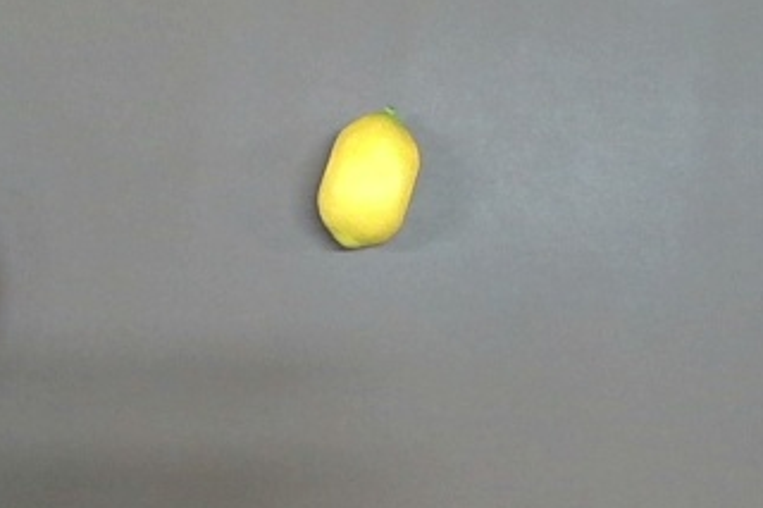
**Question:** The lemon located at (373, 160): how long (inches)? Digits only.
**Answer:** 3

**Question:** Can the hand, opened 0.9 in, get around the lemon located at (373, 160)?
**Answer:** no

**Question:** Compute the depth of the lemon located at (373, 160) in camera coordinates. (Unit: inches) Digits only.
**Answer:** 22

